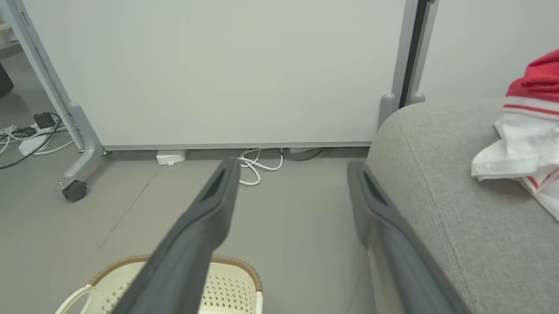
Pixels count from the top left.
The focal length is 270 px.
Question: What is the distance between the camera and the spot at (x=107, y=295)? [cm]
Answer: 47.0 cm

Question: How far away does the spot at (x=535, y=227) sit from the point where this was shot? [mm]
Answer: 225 mm

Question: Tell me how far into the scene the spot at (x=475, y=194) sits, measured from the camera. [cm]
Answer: 27.2 cm

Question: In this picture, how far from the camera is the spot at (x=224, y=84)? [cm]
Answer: 76.7 cm

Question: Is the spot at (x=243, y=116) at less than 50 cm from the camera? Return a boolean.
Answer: false

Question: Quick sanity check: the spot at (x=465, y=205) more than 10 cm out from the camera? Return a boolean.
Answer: true

